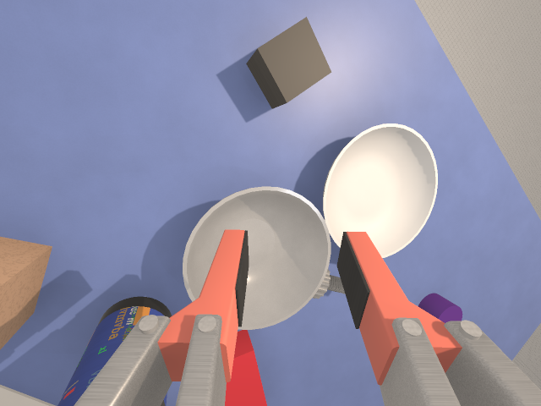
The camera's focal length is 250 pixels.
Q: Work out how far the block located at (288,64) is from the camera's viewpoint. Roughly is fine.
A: It's about 188 mm away.
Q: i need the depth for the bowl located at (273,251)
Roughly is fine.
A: 256 mm from the camera.
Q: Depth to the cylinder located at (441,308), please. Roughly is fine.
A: The cylinder located at (441,308) sits about 327 mm away.
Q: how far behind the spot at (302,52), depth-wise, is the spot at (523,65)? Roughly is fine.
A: That's about 1356 mm.
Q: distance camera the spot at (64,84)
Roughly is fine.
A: Estimated at 180 mm.
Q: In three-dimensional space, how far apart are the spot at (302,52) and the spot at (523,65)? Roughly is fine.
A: 2171 mm or so.
